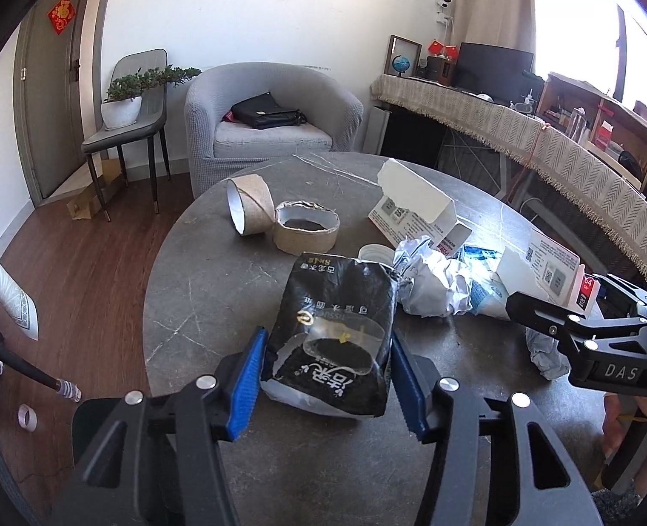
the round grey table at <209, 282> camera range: 15.3 cm.
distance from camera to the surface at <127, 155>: 116.8 cm.
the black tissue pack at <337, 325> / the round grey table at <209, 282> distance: 9.2 cm.
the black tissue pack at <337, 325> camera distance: 10.6 cm.
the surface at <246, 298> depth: 14.9 cm.
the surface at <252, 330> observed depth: 13.4 cm.
